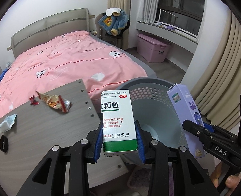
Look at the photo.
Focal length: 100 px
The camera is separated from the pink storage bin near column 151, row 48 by 153.2 cm.
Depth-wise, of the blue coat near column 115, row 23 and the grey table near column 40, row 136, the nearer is the grey table.
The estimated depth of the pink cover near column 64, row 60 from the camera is 48.4 cm.
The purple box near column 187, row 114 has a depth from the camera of 13.7 cm.
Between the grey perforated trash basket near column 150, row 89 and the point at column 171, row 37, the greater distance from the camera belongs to the point at column 171, row 37.
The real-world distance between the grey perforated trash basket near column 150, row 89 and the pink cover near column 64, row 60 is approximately 51.4 cm.
